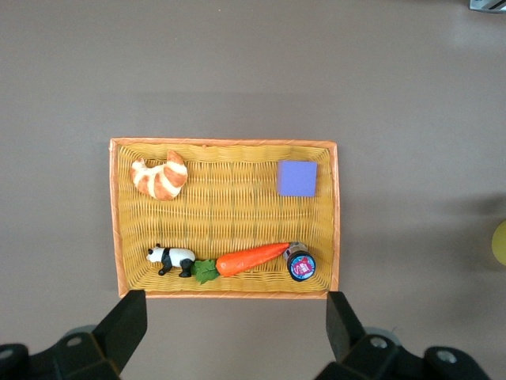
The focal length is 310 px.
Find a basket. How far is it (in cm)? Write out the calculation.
Position in the image: (229, 209)
Edges: (112, 217), (339, 219)
Span in the image = √((339 - 112)² + (219 - 217)²) = 227 px
Actual span ≈ 39.6 cm
Depth = focal length · actual span / span in the image = 310 · 39.6 / 227 = 54.1 cm
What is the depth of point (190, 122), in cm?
58.6
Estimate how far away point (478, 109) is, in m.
0.604
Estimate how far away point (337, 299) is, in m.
0.138
